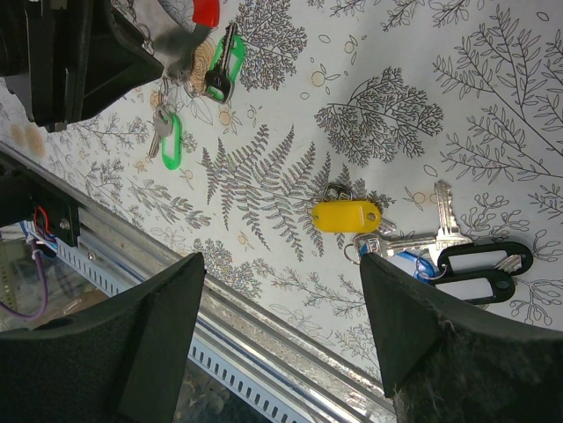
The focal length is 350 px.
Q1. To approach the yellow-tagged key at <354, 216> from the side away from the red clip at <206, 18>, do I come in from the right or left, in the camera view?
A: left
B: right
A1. B

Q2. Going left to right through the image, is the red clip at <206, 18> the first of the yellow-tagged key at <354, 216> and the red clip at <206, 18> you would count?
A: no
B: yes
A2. B

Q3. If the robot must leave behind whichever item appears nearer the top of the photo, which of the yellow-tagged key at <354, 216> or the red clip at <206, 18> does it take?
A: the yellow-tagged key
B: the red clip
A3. A

